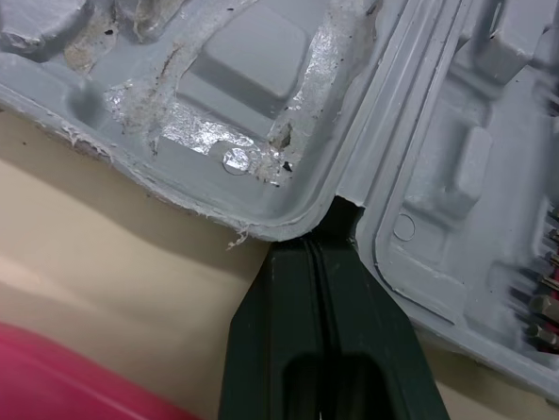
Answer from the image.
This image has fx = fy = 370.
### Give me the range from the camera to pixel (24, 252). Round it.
9 cm.

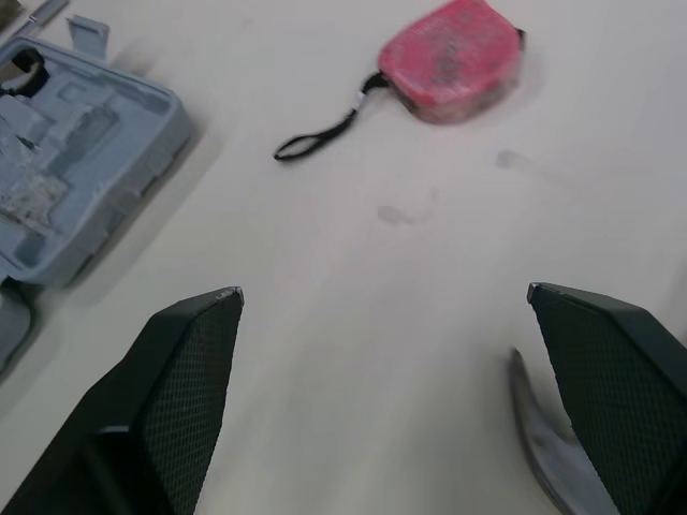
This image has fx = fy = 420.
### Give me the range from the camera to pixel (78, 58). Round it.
28 cm.

